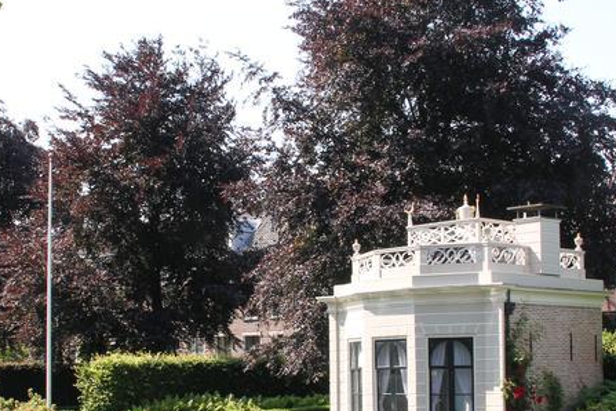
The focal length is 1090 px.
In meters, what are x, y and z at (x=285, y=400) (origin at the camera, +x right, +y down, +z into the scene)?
(-0.68, 6.01, 33.32)

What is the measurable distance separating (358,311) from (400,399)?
6.73 feet

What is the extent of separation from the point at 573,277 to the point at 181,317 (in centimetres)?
2037

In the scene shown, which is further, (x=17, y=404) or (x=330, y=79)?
(x=17, y=404)

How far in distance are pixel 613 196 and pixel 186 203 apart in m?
15.2

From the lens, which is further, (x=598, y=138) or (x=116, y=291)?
(x=116, y=291)

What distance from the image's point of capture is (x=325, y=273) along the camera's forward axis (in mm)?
28996

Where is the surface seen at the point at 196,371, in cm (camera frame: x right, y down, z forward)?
(-349, 519, 3373)

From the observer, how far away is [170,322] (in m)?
38.8

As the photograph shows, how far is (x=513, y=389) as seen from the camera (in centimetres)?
2001

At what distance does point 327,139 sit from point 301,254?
333cm

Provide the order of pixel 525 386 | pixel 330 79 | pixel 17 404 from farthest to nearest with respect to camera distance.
pixel 17 404 → pixel 330 79 → pixel 525 386

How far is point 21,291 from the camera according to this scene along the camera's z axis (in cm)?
3863

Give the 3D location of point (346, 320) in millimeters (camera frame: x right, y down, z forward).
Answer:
(795, 2391, 22603)

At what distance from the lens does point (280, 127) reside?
31365 millimetres

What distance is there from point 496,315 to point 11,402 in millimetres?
20656

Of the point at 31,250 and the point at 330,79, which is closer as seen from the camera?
the point at 330,79

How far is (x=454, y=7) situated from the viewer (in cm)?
2972

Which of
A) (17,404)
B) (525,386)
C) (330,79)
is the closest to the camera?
(525,386)

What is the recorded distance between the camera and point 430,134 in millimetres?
29775

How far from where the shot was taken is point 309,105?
31.2m

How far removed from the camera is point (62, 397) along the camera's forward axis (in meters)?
40.4

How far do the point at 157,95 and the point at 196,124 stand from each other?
1724 mm
